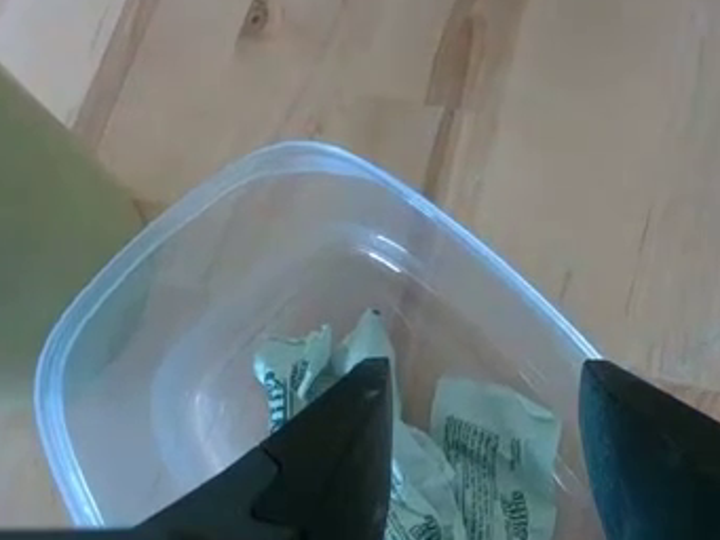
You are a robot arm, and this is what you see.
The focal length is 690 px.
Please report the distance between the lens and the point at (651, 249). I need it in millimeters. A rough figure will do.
Looks like 175mm.
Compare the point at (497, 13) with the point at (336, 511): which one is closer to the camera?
The nearer one is the point at (336, 511).
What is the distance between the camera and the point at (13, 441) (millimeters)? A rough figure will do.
Around 201mm.
